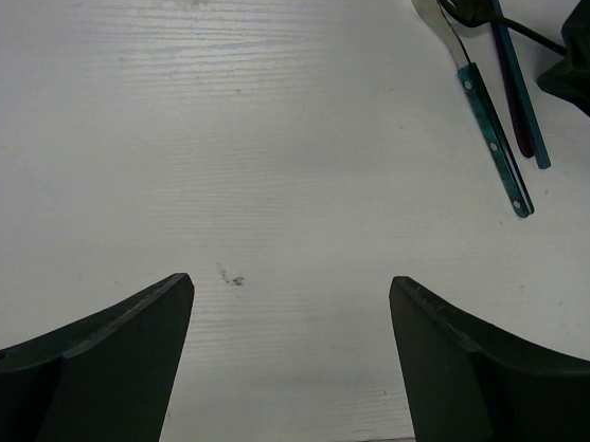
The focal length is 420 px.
closest between the point at x=66, y=350 and the teal-handled utensil at x=490, y=135: the point at x=66, y=350
3D dist the bare table at x=236, y=135 to the teal-handled utensil at x=490, y=135: 17.4 cm
the point at x=519, y=69 distance from the point at x=250, y=164: 19.4 cm
real distance the point at x=278, y=213 to the point at x=66, y=350: 21.4 cm
depth of the point at x=278, y=213: 28.9 cm
the bare table at x=236, y=135 distance from viewpoint: 28.0 cm
